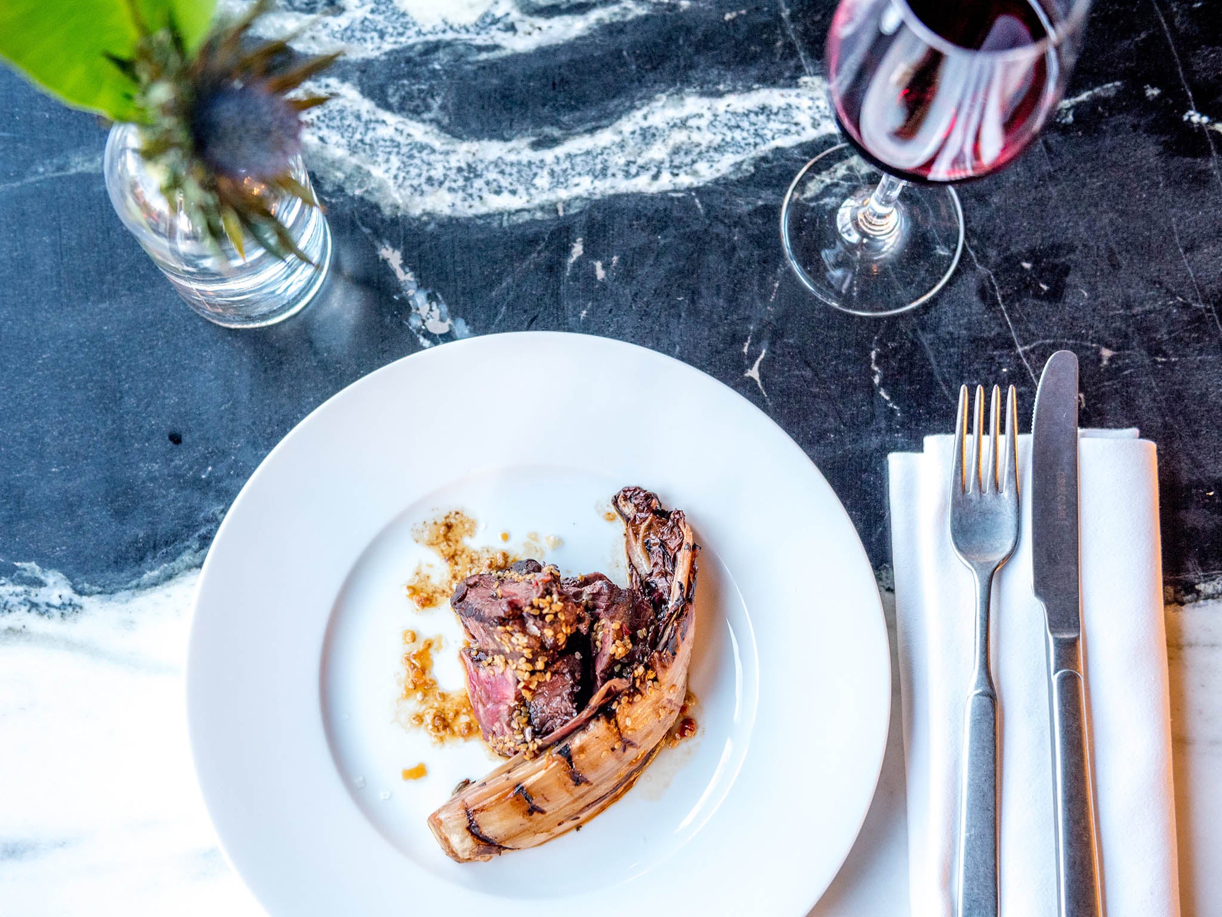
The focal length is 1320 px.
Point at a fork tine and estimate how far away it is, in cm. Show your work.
Location: (978, 442)
Edges: (977, 492), (979, 385)
Span in pixels = √((979 − 977)² + (492 − 385)²) = 107 px
True span ≈ 4.0 cm
Distance from the camera = focal length × true span / span in pixels = 1320 × 4.0 / 107 = 49.3 cm
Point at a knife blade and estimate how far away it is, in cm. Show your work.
Location: (1056, 494)
Edges: (1056, 352), (1056, 633)
Span in pixels = 633 − 352 = 281 px
True span ≈ 10.6 cm
Distance from the camera = focal length × true span / span in pixels = 1320 × 10.6 / 281 = 49.8 cm
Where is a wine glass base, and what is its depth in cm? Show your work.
Location: (864, 246)
Edges: (782, 205), (953, 270)
Span in pixels = √((953 − 782)² + (270 − 205)²) = 183 px
True span ≈ 7.6 cm
Distance from the camera = focal length × true span / span in pixels = 1320 × 7.6 / 183 = 54.8 cm
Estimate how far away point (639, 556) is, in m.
0.503
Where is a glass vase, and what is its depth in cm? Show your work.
Location: (200, 261)
Edges: (103, 168), (311, 297)
Span in pixels = √((311 − 103)² + (297 − 168)²) = 245 px
True span ≈ 9.4 cm
Distance from the camera = focal length × true span / span in pixels = 1320 × 9.4 / 245 = 50.6 cm
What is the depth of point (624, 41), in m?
0.556
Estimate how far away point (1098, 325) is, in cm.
54.3
